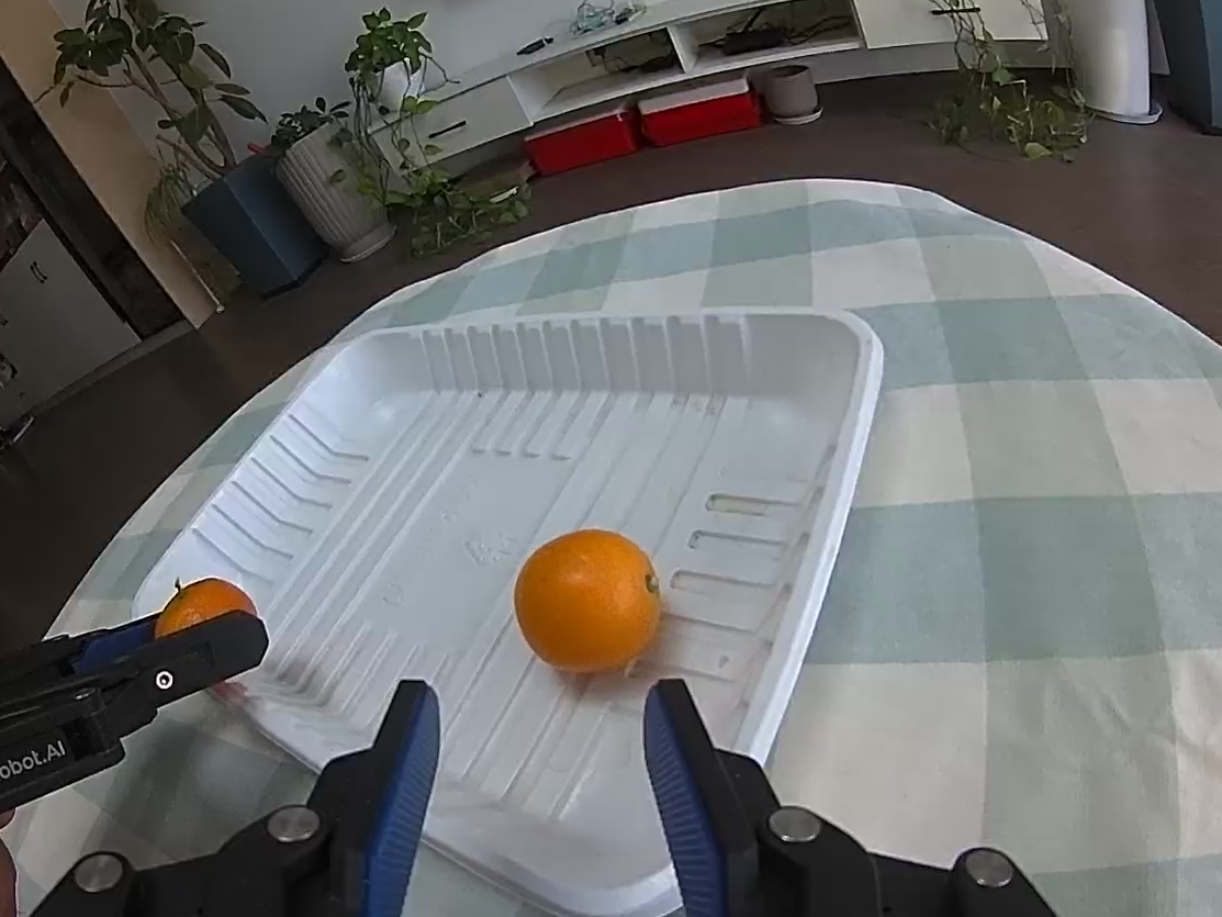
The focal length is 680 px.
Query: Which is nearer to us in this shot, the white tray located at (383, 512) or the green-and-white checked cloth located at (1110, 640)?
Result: green-and-white checked cloth
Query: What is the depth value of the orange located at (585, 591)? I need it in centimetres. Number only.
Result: 16.9
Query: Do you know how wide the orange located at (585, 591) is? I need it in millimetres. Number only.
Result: 38
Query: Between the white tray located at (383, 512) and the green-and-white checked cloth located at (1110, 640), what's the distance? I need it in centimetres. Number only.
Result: 26.9
